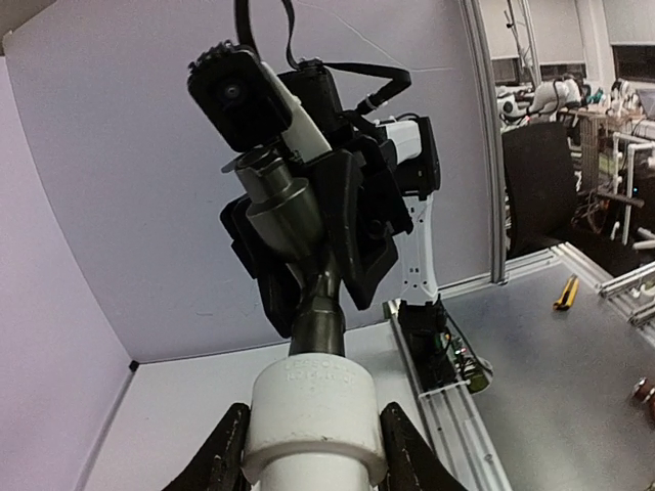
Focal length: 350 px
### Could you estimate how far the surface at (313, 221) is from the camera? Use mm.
134

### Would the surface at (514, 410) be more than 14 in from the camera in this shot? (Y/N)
Y

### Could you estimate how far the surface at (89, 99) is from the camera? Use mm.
618

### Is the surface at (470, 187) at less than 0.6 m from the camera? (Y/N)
N

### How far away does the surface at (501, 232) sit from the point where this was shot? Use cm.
75.8

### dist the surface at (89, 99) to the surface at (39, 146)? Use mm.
201

